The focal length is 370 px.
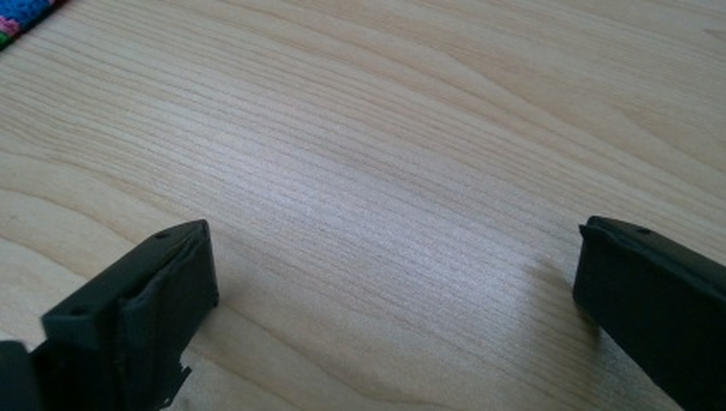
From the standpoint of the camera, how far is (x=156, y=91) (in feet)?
0.422

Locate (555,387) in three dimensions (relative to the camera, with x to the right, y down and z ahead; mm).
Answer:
(47, 44, 89)

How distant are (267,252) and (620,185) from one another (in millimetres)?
107

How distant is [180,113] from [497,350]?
0.120 metres

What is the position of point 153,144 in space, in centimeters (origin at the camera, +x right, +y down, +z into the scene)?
(-6.7, -2.0, 11.9)

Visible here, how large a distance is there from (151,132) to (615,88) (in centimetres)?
16.0

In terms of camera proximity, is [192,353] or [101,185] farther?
[101,185]

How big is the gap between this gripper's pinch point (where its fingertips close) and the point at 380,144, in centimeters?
2.9

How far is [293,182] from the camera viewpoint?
4.44 inches

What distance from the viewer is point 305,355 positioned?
0.091 m

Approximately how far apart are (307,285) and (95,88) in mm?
106

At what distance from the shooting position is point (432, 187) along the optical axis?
4.41 inches

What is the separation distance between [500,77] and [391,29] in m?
0.045

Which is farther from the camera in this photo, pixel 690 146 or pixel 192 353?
pixel 690 146

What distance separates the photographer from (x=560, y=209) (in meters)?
0.109

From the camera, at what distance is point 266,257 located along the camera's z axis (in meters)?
0.102

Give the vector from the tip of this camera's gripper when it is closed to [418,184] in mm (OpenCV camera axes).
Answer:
(8, -15, 0)

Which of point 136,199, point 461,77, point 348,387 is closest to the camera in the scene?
point 348,387

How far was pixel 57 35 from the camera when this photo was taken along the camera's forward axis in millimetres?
142

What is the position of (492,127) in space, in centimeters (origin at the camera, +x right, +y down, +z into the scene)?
(4.3, -2.6, 12.2)

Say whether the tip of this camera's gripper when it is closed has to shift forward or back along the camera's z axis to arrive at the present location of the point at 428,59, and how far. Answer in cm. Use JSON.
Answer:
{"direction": "forward", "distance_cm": 2.4}

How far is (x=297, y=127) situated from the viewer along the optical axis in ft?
0.400

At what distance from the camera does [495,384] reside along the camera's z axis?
0.090 m

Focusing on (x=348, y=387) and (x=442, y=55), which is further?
(x=442, y=55)

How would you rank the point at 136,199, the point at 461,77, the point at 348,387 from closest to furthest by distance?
1. the point at 348,387
2. the point at 136,199
3. the point at 461,77

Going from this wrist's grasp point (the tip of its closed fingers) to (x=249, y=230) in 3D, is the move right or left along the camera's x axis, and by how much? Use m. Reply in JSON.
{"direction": "left", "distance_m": 0.041}

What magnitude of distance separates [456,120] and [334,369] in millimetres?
85
